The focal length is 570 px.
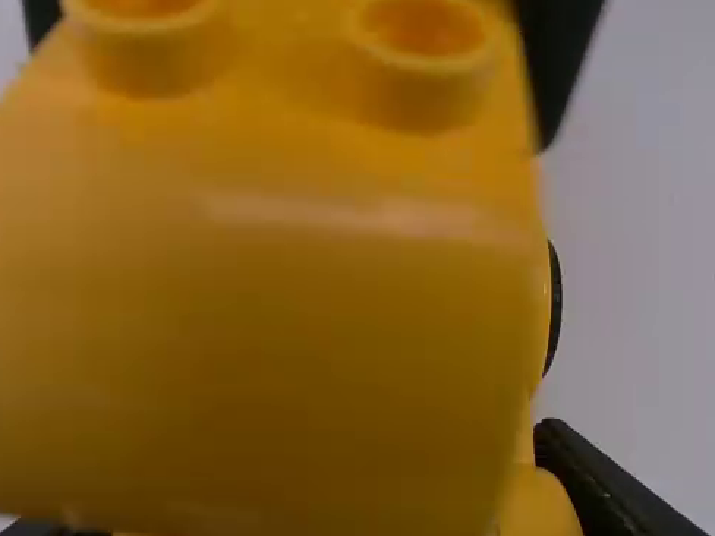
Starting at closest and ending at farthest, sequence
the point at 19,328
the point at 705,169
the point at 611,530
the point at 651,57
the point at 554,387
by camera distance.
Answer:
1. the point at 19,328
2. the point at 611,530
3. the point at 554,387
4. the point at 705,169
5. the point at 651,57

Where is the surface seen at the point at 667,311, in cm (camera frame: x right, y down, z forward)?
(6.5, 0.9, 12.1)

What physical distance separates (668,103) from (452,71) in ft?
0.499

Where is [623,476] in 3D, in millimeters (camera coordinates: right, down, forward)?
(32, 25, 70)

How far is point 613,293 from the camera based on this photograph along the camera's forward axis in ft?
0.403

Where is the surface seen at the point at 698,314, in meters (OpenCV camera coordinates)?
(0.071, 0.010, 0.120)

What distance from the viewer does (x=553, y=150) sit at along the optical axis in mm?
147

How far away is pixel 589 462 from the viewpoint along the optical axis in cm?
7.3

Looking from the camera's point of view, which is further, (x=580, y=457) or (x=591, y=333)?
(x=591, y=333)

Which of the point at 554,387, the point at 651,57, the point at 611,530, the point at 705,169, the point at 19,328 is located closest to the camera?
the point at 19,328

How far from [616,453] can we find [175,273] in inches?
3.87

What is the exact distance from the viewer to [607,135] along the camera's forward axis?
0.492 ft

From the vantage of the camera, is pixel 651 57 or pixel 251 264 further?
pixel 651 57

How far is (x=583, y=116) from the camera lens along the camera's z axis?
154 millimetres

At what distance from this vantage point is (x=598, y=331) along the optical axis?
0.118 m

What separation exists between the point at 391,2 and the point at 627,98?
0.478 ft

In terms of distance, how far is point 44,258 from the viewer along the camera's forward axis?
0.030 meters

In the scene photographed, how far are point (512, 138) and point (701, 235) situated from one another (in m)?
0.117

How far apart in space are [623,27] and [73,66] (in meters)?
0.187

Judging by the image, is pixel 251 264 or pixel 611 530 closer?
pixel 251 264

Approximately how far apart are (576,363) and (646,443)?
1.8cm

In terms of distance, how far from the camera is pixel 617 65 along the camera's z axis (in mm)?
167

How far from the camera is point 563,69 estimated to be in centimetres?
4.6
